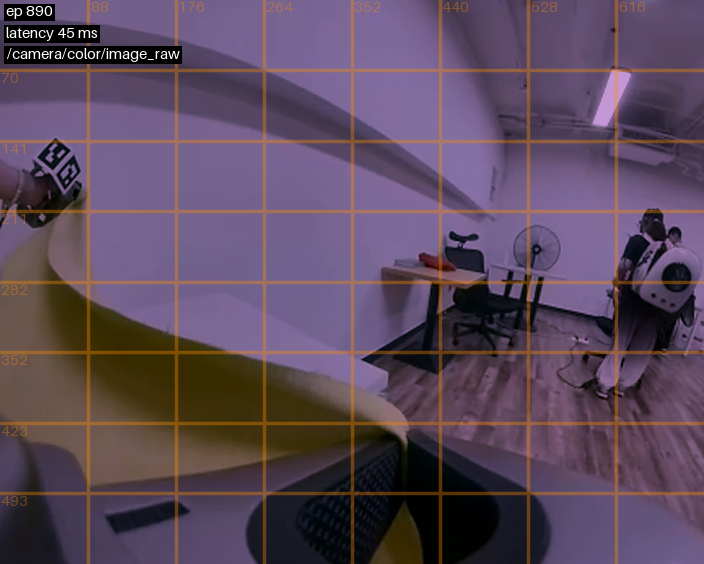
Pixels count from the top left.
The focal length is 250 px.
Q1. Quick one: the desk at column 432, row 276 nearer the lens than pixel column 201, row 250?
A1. No.

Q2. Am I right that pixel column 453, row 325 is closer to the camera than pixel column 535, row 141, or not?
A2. Yes.

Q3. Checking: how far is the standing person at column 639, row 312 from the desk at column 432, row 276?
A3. 1.55 m.

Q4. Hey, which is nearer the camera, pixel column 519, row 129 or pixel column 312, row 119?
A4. Pixel column 312, row 119.

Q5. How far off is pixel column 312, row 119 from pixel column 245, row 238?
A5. 0.62 m.

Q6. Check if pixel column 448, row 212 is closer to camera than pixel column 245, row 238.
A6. No.

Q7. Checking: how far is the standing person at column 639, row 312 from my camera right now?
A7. 0.97 m.

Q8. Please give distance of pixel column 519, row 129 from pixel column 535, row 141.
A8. 0.46 m.

